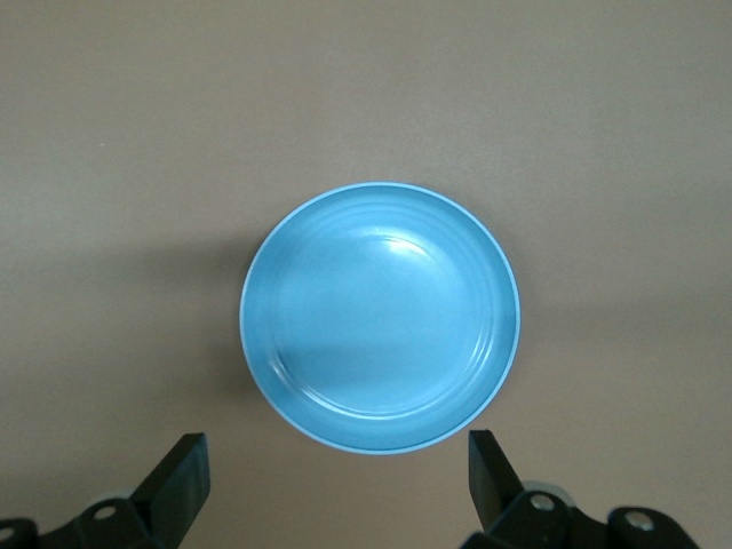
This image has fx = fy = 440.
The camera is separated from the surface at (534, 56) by 0.313 m.
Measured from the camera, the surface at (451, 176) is 0.324 m away.
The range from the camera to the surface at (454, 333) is 0.333 m.
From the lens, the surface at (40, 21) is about 0.303 m away.
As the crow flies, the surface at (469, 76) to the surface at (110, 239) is 0.287 m.
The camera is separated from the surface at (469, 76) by 0.314 m.
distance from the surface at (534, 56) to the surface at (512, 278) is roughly 0.159 m
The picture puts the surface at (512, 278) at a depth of 0.306 m.
